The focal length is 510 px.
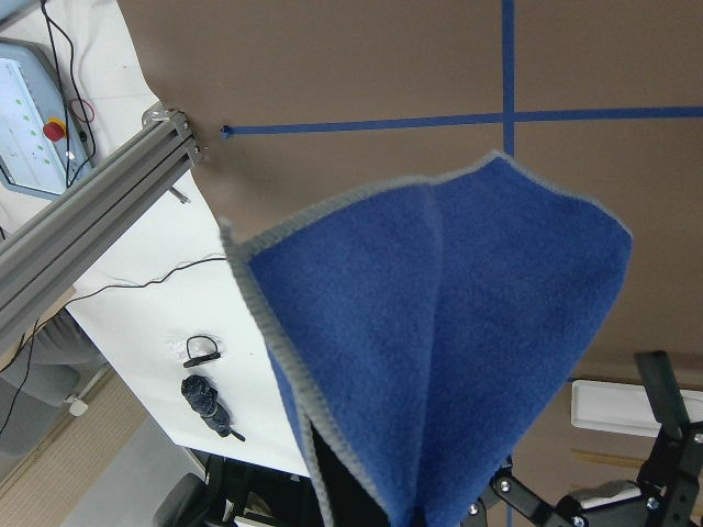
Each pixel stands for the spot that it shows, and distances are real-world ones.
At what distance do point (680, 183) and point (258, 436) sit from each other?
125.0cm

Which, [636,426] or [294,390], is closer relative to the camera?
[294,390]

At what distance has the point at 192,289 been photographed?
3.431 ft

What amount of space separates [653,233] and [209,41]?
0.503 metres

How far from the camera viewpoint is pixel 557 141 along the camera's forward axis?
490mm

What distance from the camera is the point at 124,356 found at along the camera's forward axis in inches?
53.41

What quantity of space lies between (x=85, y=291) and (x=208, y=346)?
32.0 centimetres

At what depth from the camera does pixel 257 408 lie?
4.324 feet

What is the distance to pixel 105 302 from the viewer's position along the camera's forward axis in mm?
1198

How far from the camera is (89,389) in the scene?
93.72 inches

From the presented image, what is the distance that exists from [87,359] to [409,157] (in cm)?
125.7

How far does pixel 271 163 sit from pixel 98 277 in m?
0.712

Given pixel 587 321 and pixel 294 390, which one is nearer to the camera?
pixel 294 390

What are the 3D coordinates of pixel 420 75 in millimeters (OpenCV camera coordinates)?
(65, -180, 489)

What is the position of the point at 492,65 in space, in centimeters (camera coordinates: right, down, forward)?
(12.7, -17.9, 46.2)

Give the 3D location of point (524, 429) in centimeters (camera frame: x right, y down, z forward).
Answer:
(6.4, 6.2, 18.8)

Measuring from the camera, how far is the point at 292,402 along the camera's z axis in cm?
15.7

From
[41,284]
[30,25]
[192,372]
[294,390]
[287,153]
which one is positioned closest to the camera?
[294,390]

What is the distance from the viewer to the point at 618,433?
2.490ft

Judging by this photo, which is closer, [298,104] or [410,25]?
[410,25]

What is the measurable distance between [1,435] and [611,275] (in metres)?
2.478

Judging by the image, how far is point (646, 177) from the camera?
19.10 inches

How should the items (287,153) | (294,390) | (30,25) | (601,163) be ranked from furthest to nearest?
(30,25), (287,153), (601,163), (294,390)
